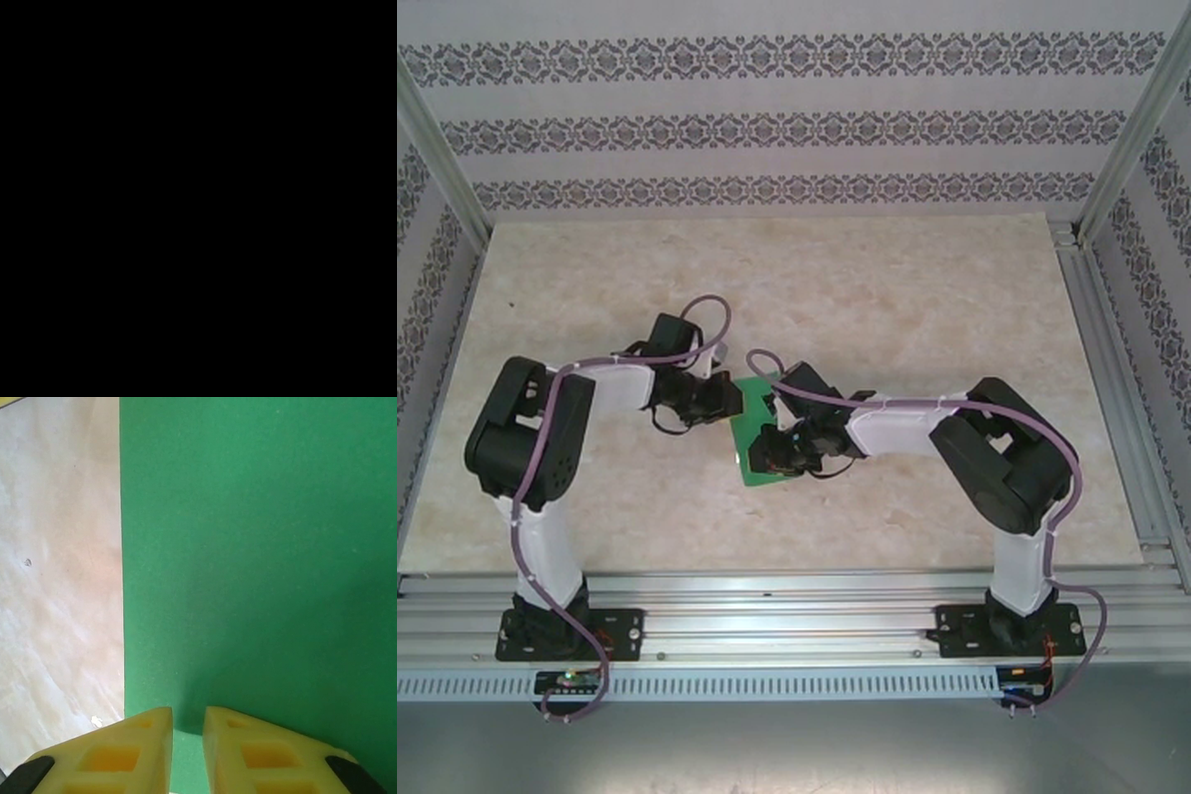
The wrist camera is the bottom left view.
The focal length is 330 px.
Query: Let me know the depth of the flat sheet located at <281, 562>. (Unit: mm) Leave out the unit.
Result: 68
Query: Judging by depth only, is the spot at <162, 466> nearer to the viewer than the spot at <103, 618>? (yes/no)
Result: Yes
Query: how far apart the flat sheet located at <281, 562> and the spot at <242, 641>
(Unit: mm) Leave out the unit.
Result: 21
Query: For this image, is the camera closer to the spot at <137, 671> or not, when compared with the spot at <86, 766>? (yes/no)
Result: No
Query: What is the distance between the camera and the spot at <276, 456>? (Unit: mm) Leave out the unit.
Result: 64
